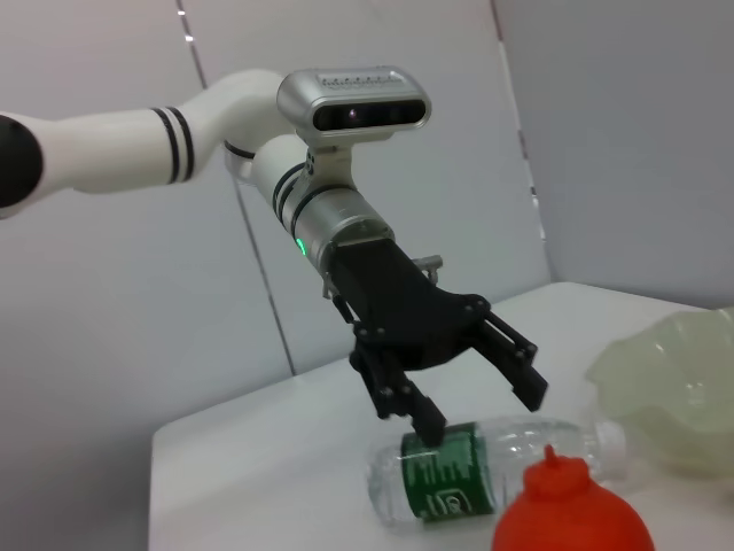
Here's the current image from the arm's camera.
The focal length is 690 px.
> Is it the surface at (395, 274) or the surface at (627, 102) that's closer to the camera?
The surface at (395, 274) is nearer the lens.
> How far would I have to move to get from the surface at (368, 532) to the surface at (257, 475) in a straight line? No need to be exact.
About 0.18 metres, straight-line.
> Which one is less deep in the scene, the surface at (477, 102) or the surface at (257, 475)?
Pretty sure it's the surface at (257, 475).
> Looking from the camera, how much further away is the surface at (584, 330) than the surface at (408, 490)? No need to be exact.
Looks like 0.32 metres.
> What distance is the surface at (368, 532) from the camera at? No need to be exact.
0.51 metres, roughly.
